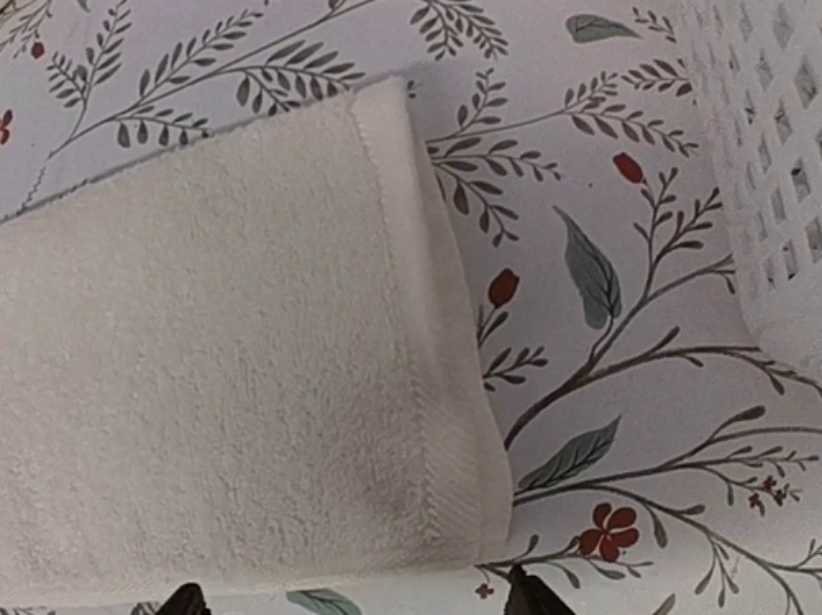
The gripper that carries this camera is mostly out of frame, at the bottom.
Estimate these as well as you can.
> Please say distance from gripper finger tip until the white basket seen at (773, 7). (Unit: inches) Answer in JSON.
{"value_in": 5.0}
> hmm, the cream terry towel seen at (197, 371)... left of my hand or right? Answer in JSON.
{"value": "left"}
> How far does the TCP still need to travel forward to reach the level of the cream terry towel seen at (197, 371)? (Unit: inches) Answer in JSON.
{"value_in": 2.4}
